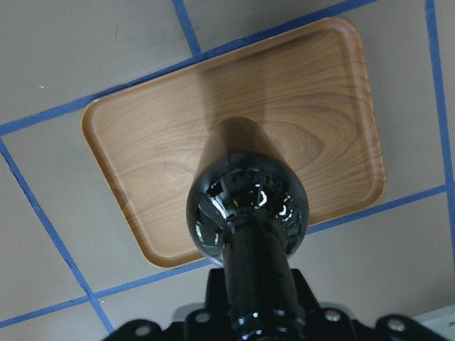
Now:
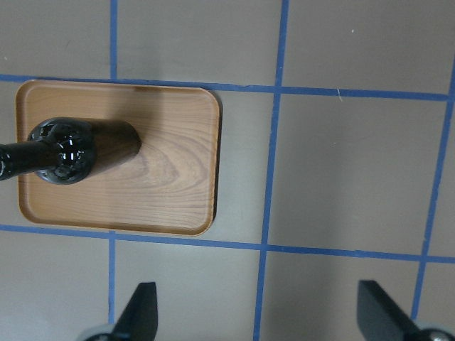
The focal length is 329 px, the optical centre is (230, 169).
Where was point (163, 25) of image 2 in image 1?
out of view
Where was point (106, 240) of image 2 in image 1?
hidden
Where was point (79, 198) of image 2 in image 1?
hidden
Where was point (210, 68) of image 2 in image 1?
out of view
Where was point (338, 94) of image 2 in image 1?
out of view
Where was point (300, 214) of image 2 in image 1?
out of view
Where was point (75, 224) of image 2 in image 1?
hidden
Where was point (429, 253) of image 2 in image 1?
out of view
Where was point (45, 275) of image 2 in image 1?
hidden
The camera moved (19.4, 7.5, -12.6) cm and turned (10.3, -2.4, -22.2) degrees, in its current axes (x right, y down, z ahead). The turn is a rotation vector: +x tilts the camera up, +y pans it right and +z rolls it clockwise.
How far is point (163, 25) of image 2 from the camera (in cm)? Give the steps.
In image 1: out of view, so can't triangulate
Estimated depth ≈ 46.6 cm
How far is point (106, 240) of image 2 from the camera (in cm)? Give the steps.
In image 1: hidden, so can't triangulate
Estimated depth ≈ 51.7 cm
